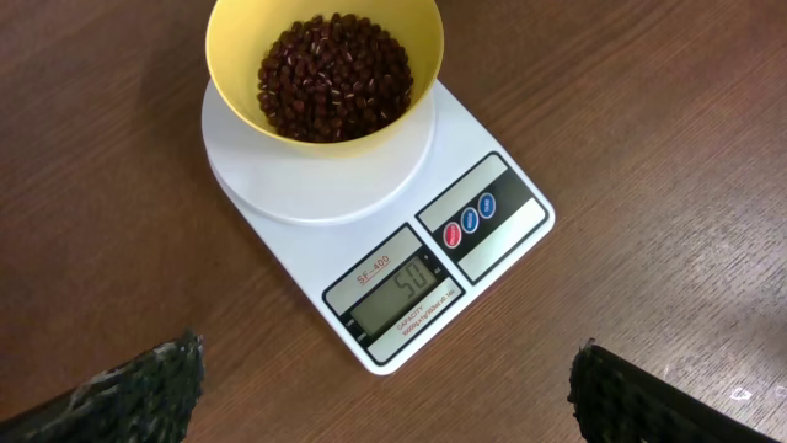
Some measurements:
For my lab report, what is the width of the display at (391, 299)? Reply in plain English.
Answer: 2.0 centimeters, roughly.
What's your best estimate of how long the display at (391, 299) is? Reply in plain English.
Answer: Looks like 5.1 centimeters.
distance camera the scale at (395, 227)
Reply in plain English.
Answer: The camera is 24.2 centimeters from the scale at (395, 227).
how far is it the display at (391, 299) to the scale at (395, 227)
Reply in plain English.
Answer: Best guess: 4.3 centimeters.
